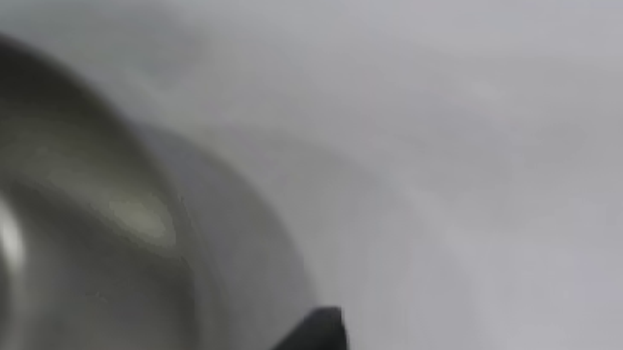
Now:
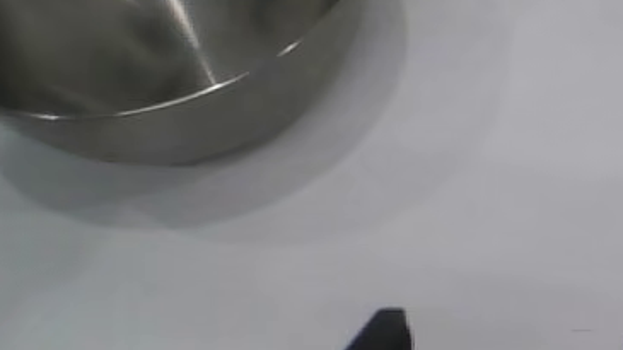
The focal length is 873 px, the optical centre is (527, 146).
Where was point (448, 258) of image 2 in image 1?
out of view
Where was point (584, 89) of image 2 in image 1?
out of view
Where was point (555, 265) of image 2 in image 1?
out of view
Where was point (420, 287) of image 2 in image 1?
out of view
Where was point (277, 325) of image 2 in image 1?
out of view
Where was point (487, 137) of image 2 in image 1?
out of view
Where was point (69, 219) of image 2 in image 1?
out of view
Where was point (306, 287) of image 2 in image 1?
out of view
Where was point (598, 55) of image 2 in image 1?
out of view
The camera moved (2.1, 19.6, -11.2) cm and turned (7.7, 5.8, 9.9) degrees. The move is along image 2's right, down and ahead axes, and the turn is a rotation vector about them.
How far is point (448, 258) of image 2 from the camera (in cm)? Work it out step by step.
Same point in image 1: out of view, so can't triangulate
Depth ~ 29.0 cm
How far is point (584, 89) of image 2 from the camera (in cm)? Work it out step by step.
Same point in image 1: out of view, so can't triangulate
Depth ~ 33.2 cm
